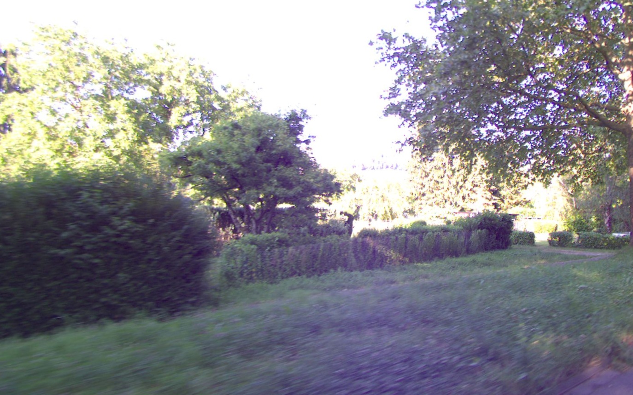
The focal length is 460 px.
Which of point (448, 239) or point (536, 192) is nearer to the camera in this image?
point (448, 239)

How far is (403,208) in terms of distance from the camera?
189ft

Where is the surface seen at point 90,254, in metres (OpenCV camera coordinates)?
(-4.10, 1.00, 8.67)

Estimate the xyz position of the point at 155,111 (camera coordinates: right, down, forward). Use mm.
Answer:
(-12731, -6581, 37828)

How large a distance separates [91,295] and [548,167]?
21.7 m

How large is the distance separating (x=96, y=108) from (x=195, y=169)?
19.4m

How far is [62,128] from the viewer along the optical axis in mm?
33314

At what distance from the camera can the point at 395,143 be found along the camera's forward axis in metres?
19.2

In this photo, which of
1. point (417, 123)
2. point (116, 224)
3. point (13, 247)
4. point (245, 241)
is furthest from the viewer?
point (417, 123)

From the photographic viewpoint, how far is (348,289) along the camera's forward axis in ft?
45.0

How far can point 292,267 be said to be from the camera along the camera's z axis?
16136 mm

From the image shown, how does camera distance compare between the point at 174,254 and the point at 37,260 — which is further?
the point at 174,254

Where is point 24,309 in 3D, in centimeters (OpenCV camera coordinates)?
(-517, 193, 851)

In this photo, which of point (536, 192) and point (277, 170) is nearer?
point (277, 170)

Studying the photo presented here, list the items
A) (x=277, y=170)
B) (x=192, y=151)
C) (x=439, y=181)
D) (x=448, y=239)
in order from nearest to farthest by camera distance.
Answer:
(x=277, y=170)
(x=192, y=151)
(x=448, y=239)
(x=439, y=181)

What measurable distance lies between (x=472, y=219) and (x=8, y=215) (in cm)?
2460

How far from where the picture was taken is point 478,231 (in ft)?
88.2

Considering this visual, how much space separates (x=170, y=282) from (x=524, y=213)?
58.5 meters

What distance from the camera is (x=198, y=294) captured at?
10.0 m

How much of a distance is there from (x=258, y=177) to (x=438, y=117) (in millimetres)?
7586

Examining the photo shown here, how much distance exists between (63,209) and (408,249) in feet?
50.5

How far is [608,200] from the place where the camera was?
4072cm

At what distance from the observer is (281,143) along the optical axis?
1826cm
